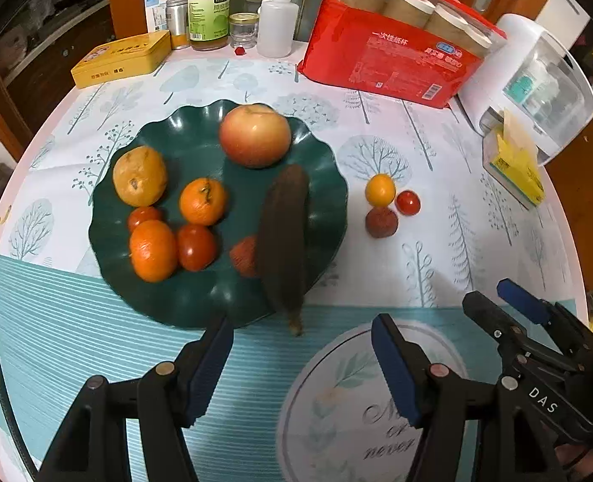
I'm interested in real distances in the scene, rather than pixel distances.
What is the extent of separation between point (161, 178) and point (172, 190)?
0.029m

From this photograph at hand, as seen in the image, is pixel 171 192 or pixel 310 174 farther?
pixel 310 174

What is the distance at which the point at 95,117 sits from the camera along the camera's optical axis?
26.6cm

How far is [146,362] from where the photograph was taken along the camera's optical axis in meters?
0.170

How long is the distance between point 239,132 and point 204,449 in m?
0.269

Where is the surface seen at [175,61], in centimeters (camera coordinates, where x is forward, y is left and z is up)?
(33.9, 21.4, 32.0)

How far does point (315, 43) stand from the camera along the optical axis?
28.6 centimetres

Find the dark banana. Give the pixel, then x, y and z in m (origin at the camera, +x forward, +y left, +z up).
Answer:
(283, 241), at (0.171, 0.009, 0.000)

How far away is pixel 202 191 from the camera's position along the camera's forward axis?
191 millimetres

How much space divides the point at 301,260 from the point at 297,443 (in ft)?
0.495

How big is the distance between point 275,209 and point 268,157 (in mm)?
72

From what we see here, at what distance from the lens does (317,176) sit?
25.1 cm

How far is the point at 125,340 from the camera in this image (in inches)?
6.79

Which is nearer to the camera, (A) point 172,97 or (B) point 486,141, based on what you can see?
(A) point 172,97

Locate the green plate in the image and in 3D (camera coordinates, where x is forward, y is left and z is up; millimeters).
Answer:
(200, 304), at (183, 73, -48)

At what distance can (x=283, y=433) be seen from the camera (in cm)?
16.5

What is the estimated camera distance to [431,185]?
0.298 meters

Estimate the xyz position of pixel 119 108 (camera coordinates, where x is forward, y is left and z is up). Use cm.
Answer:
(27.7, 26.0, 19.8)

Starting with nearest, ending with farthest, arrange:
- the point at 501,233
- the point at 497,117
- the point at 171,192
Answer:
1. the point at 171,192
2. the point at 501,233
3. the point at 497,117
